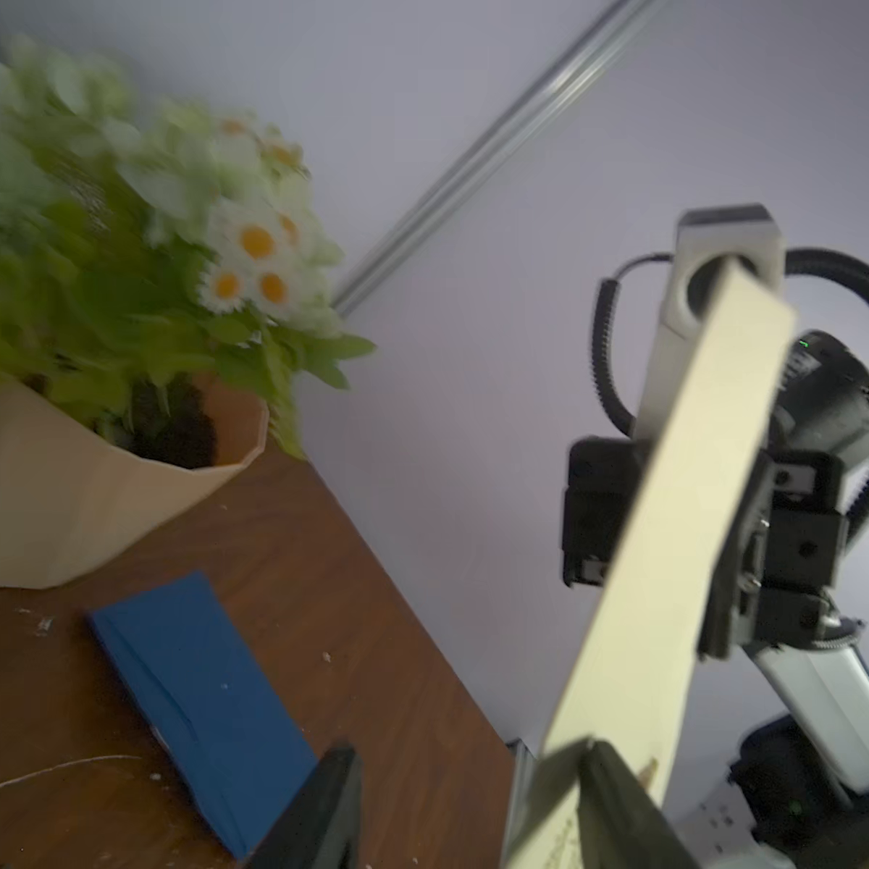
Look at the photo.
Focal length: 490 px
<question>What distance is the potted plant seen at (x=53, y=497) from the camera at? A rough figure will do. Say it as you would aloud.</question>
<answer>Twenty-eight centimetres</answer>
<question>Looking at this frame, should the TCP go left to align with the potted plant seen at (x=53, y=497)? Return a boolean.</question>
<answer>True</answer>
